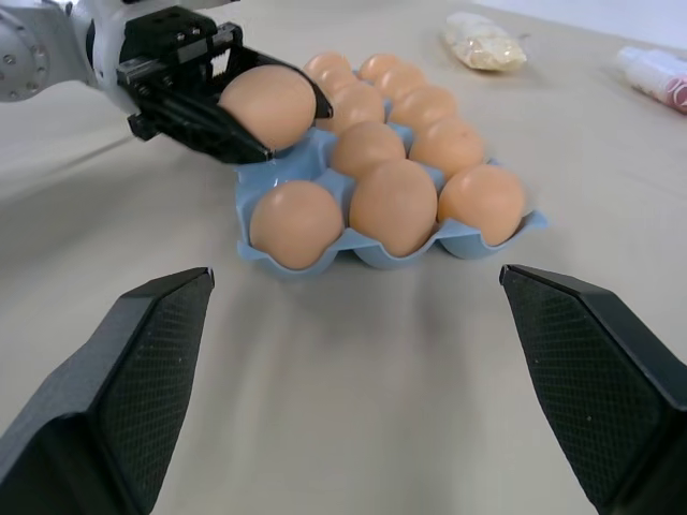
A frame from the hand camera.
(1) What is the distance between the camera and the light blue egg carton located at [365, 255]? Reply in plain English.
Solution: Roughly 7.9 inches from the viewpoint.
(2) Please identify which of the spot at pixel [309, 179] and the spot at pixel [231, 490] is nearest the camera. Reply in plain English.
Solution: Pretty sure it's the spot at pixel [231, 490].
(3) Work out how far the spot at pixel [240, 134] is from the camera's viewpoint. Reply in plain English.
Solution: Close to 7.9 inches.
